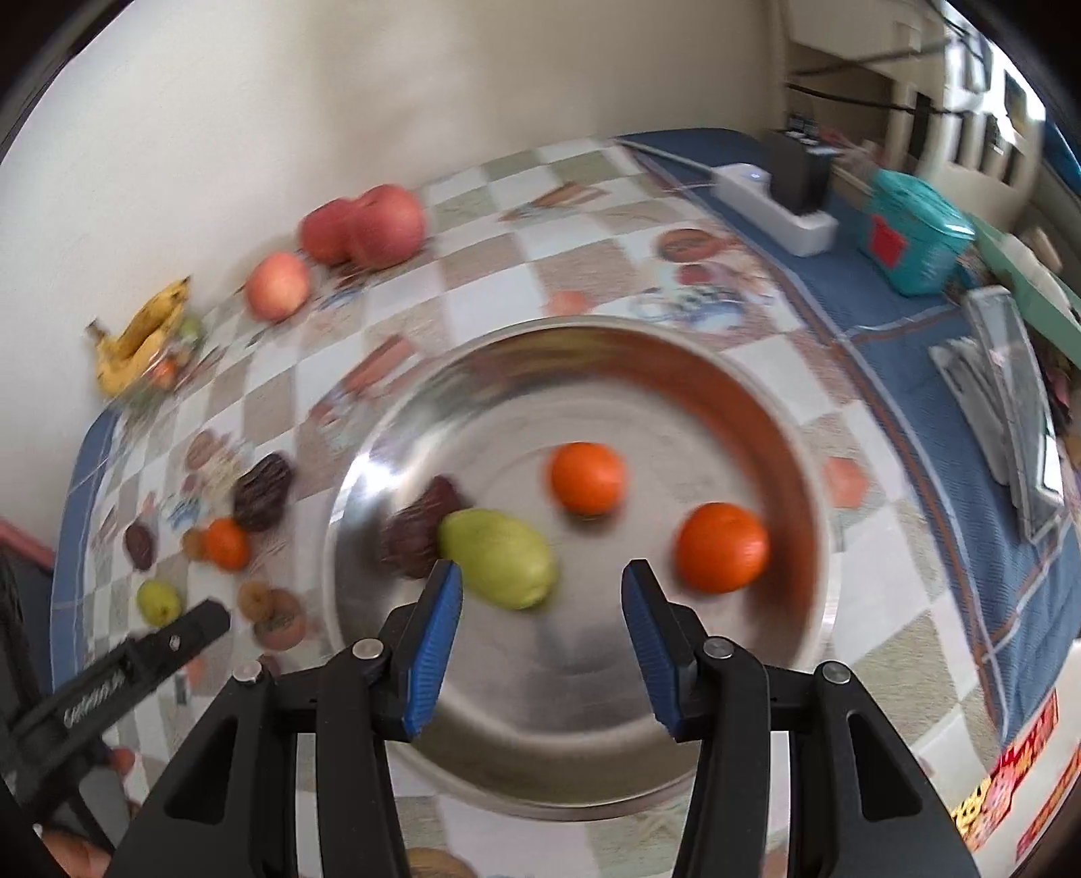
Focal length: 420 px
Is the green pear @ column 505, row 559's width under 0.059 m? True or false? true
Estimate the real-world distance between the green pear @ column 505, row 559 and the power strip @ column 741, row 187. I'd say 0.349 m.
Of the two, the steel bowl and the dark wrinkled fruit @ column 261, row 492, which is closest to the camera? The steel bowl is closer.
